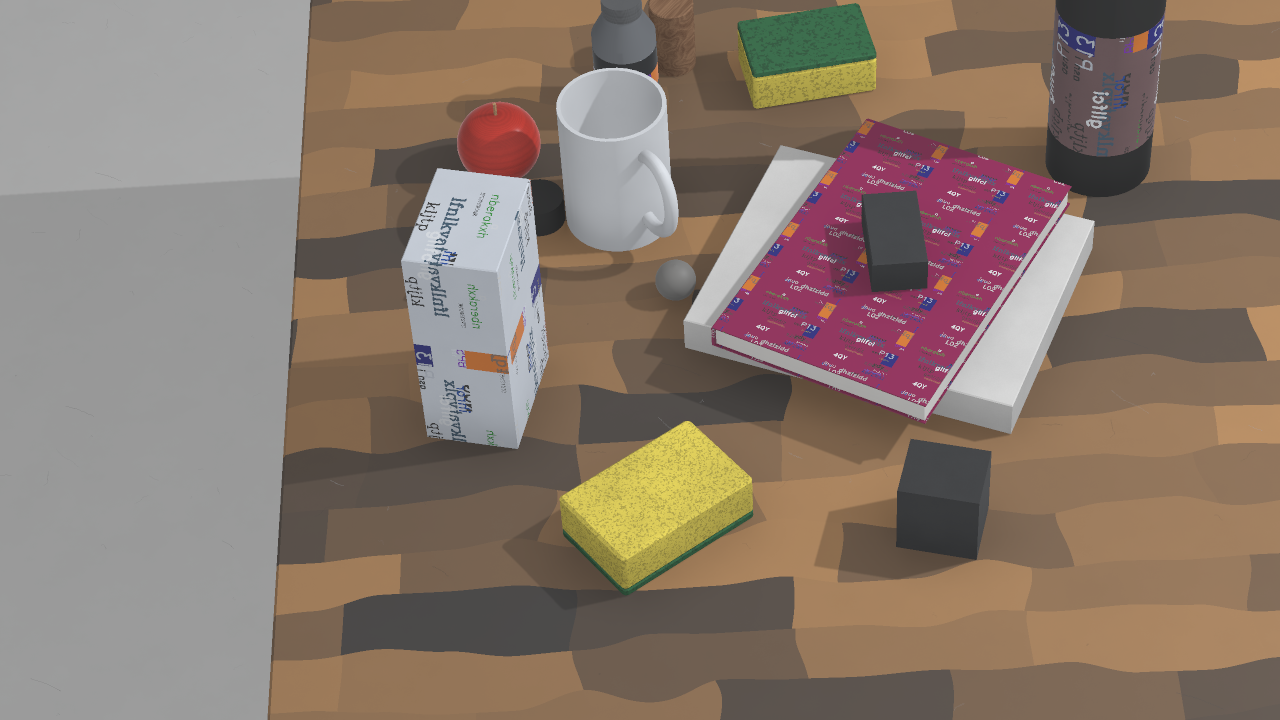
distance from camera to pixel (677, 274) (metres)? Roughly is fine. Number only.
2.1

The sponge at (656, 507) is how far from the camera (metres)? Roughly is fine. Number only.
2.0

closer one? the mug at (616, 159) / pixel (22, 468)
mug at (616, 159)

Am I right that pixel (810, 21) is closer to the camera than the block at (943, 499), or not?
no

